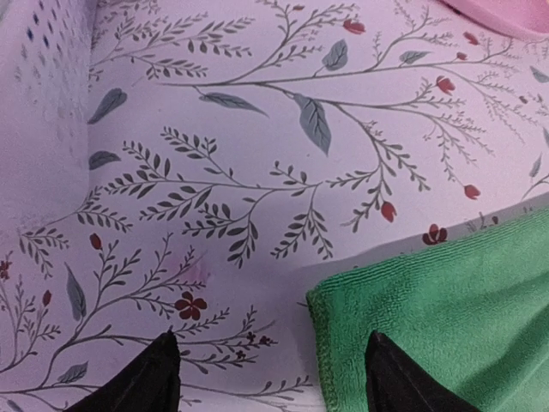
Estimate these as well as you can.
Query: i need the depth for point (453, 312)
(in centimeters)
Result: 12.3 cm
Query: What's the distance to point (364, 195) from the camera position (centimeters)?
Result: 14.2 cm
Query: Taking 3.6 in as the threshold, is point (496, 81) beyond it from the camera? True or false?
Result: true
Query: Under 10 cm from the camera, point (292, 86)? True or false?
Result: false
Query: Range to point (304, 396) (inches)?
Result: 4.6 in
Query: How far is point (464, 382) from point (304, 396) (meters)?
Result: 0.089 m
